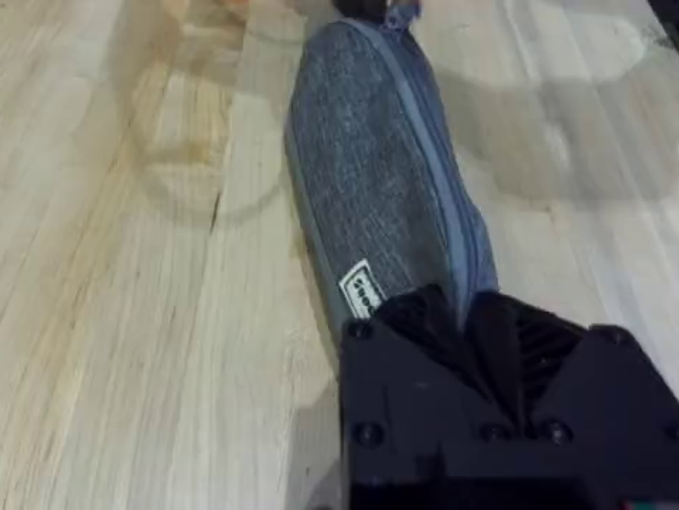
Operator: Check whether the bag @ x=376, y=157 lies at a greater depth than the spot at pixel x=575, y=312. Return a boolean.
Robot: False
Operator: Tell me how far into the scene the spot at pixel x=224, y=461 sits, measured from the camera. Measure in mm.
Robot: 225 millimetres
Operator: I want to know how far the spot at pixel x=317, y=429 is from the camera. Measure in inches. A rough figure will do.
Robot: 9 inches
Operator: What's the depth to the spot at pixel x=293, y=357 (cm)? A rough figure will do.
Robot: 26 centimetres
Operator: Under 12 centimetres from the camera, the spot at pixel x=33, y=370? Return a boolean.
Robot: False
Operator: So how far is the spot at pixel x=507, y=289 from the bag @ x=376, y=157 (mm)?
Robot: 119 millimetres
